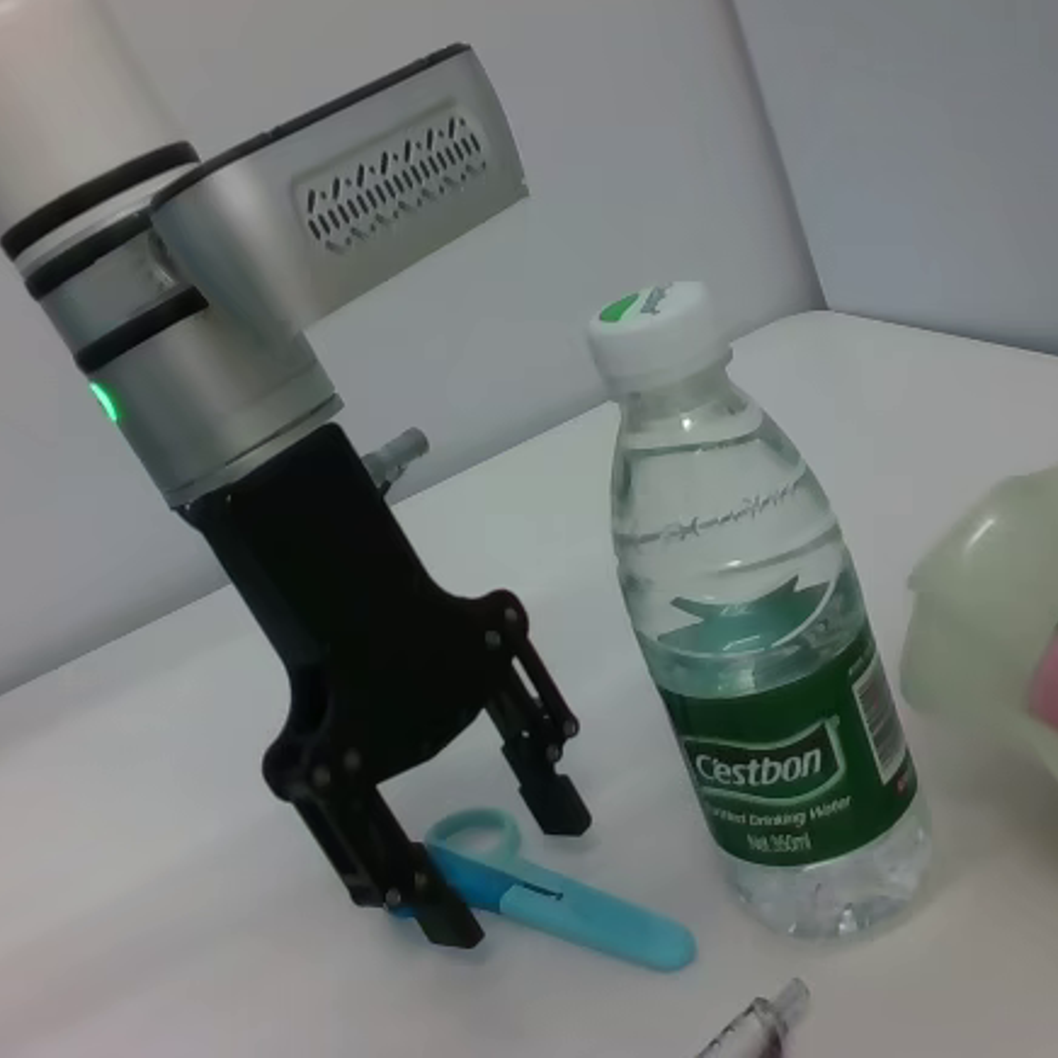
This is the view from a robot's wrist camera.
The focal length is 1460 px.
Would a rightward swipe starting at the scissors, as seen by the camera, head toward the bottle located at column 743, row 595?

Yes.

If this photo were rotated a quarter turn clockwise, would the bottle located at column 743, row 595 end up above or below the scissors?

Below.

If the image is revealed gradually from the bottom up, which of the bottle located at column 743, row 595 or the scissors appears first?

The scissors.

